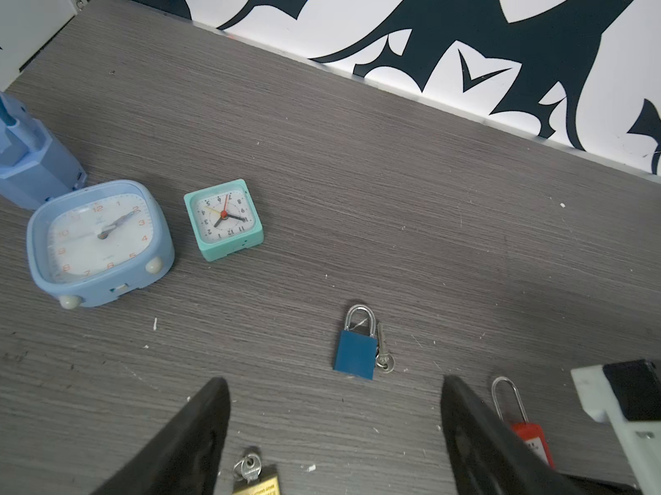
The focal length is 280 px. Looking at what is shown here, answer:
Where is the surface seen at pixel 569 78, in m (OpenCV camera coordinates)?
(0.355, -0.236, 0.399)

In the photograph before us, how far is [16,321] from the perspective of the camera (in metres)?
0.233

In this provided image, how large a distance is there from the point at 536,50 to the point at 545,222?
22.7 cm

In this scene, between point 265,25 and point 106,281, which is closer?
point 106,281

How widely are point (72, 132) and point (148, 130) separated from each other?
0.072 m

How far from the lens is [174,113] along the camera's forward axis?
0.335 metres

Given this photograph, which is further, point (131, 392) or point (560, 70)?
point (560, 70)

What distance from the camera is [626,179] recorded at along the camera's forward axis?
46.0 centimetres

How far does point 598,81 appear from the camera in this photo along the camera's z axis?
0.395 meters

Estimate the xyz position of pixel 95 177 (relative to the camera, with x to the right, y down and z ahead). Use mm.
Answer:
(-244, -68, 286)

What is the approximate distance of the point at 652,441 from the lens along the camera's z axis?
0.538 feet

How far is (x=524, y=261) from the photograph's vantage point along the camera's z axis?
1.165ft

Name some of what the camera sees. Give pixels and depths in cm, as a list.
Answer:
- blue stand (3,145): 20.6 cm
- blue padlock (354,354): 26.2 cm

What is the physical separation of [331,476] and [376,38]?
50.3 centimetres

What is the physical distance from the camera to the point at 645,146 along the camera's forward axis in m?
0.468

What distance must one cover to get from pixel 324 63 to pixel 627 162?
1.898ft

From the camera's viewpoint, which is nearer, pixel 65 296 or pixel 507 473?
pixel 507 473

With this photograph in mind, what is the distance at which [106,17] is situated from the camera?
36.8 centimetres
